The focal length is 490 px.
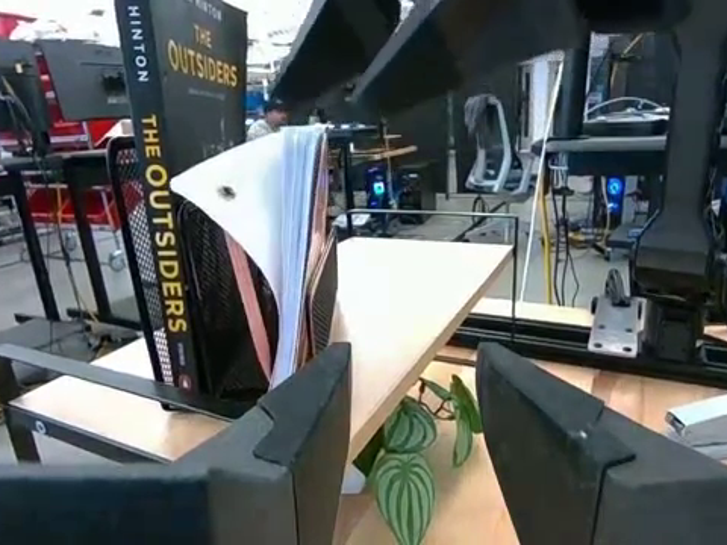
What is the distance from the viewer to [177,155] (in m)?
0.226

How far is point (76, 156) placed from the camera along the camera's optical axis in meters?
2.232

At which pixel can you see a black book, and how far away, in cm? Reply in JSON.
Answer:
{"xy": [158, 167], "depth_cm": 21.9}

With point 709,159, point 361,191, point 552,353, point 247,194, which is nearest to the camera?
point 247,194

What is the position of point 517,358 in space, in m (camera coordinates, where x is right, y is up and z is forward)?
(0.030, -0.017, 0.095)

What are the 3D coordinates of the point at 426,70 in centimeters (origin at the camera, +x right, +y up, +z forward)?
(2.1, 6.7, 16.3)

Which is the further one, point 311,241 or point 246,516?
point 311,241

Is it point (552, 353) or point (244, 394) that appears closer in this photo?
point (244, 394)

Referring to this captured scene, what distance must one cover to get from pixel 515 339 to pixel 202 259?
1.466 ft

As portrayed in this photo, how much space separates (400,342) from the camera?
0.310 meters

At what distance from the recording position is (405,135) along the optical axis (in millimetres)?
4063

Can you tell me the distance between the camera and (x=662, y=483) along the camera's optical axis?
0.048 m

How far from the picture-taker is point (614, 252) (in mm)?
3390

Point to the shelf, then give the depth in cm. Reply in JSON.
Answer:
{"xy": [411, 295], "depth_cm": 39.1}

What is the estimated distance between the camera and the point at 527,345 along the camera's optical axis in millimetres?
582

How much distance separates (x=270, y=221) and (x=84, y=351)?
2594 millimetres

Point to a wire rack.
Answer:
[221,326]

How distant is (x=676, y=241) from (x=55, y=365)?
50.9cm

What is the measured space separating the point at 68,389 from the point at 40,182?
2.559 m

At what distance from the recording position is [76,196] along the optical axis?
2338 millimetres
